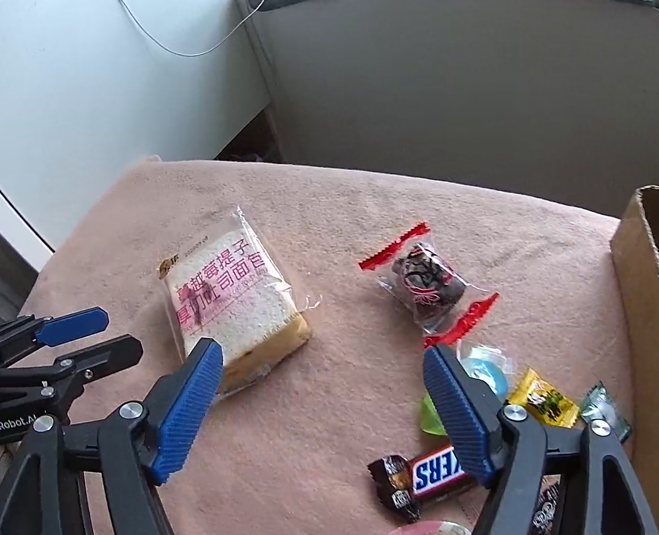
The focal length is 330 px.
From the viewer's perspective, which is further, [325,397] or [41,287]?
[41,287]

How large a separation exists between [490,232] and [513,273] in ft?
0.13

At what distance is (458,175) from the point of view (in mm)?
727

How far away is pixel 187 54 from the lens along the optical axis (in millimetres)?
492

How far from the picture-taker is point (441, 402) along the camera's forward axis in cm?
9.1

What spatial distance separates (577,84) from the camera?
419 millimetres

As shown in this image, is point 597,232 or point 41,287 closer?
point 597,232

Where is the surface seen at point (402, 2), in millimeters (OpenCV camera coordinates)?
(140, -487, 451)

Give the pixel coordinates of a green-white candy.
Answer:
(603, 410)

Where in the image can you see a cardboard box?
(649,328)

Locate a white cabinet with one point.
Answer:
[51, 82]

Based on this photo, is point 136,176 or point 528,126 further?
point 528,126

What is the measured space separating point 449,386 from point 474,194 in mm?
215

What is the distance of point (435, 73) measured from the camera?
0.55 meters

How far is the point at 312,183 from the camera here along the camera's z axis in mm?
307

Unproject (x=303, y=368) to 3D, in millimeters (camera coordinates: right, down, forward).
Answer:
(-16, 64, 201)

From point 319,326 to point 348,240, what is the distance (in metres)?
0.07

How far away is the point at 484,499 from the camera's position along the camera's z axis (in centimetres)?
12.8

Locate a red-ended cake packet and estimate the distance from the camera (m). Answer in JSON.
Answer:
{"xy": [427, 290], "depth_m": 0.186}

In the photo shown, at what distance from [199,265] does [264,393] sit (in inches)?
3.86

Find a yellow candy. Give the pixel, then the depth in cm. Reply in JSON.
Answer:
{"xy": [541, 397], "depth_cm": 14.6}

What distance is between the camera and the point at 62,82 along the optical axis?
0.984ft
